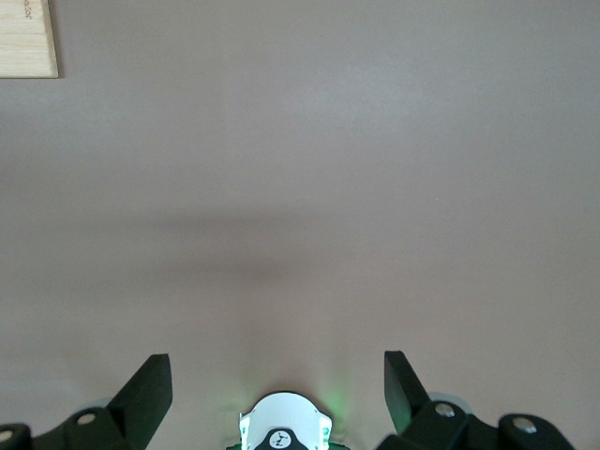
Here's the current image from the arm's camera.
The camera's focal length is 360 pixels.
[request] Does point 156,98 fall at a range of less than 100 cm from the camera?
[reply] yes
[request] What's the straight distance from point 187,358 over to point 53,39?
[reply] 616 mm
